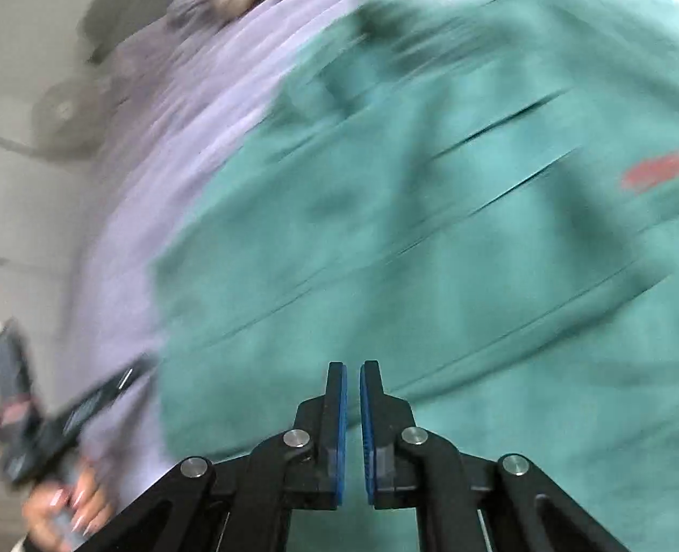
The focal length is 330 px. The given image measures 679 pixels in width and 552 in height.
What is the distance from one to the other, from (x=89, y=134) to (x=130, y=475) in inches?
78.05

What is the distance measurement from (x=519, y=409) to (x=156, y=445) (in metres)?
0.307

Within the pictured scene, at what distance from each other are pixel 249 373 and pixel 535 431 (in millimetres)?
154

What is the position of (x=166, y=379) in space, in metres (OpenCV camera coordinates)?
(-0.149, 0.087, 0.245)

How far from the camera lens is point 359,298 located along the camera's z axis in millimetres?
149

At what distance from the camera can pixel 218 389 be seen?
0.200 m

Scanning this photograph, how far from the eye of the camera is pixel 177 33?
29.58 inches

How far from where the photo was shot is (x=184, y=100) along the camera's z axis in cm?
43.5

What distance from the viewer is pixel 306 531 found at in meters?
0.141

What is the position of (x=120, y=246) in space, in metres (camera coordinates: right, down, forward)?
(-0.335, -0.047, 0.420)

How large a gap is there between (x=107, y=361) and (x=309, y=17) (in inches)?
19.82

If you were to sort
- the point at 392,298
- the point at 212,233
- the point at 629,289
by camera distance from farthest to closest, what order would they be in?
1. the point at 212,233
2. the point at 392,298
3. the point at 629,289

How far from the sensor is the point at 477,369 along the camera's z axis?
0.115m

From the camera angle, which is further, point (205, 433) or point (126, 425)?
point (126, 425)

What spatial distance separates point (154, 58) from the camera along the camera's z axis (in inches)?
32.82

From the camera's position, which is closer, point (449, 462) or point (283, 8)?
point (449, 462)

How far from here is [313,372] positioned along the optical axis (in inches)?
6.13

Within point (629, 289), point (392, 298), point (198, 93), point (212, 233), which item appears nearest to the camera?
point (629, 289)

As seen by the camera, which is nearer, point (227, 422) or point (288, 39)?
point (227, 422)

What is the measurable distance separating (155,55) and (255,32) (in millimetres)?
860

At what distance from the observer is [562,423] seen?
9.2 cm

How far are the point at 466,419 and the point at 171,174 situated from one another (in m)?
0.405

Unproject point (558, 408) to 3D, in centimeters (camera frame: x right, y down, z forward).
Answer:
(8.1, 4.9, 9.5)
